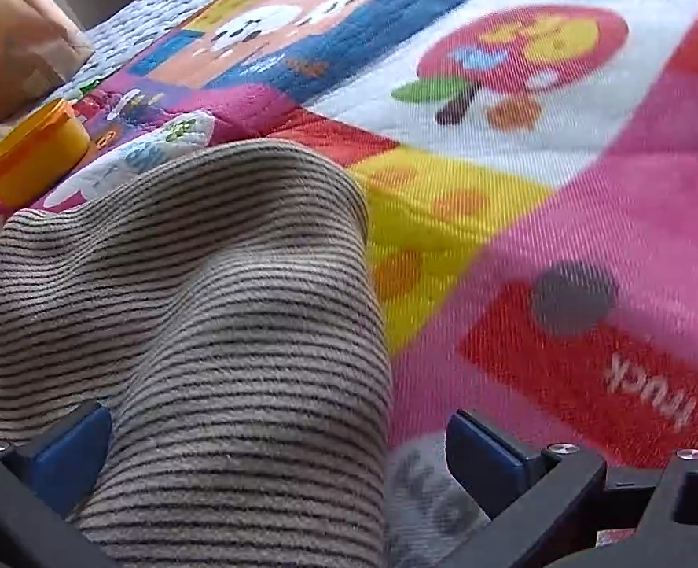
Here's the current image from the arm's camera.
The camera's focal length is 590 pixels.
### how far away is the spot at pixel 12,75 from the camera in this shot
98.0 centimeters

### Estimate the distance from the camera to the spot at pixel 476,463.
11.9 centimeters

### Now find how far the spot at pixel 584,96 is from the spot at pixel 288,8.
42.7 centimeters

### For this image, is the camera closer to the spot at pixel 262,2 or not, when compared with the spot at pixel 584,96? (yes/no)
no

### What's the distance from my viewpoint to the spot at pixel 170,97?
54.2 centimeters

